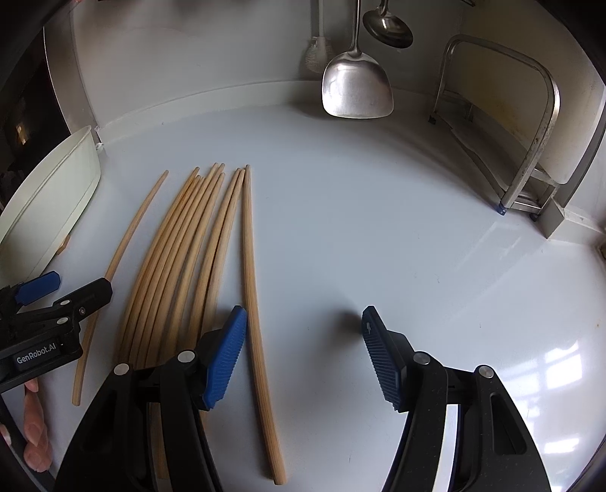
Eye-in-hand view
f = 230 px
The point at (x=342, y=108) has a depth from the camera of 25.1cm.
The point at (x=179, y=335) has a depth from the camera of 11.9cm.
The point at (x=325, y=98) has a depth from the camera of 24.5cm.
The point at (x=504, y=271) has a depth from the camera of 14.1cm.
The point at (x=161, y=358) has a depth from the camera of 10.9cm.
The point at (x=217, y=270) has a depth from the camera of 14.3cm.
